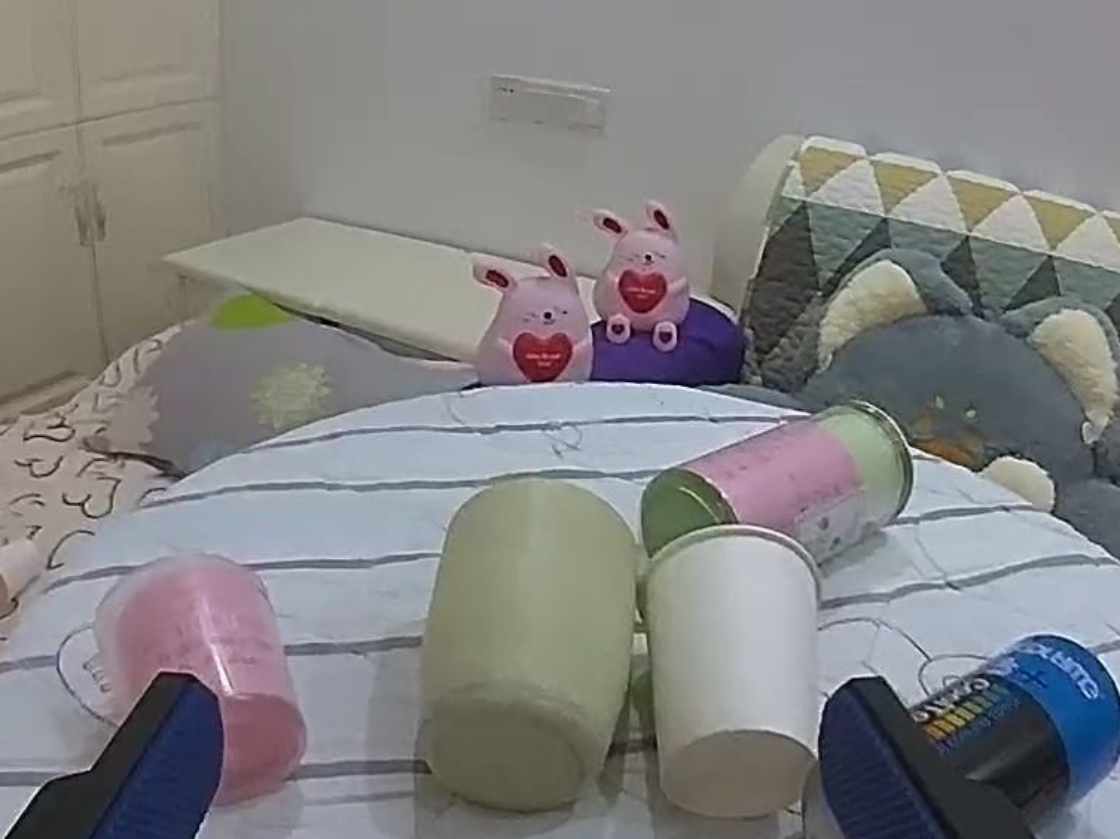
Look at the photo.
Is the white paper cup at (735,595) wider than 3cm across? Yep
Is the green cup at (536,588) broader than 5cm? Yep
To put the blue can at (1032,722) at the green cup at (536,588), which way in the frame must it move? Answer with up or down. Up
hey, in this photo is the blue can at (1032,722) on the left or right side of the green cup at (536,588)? Right
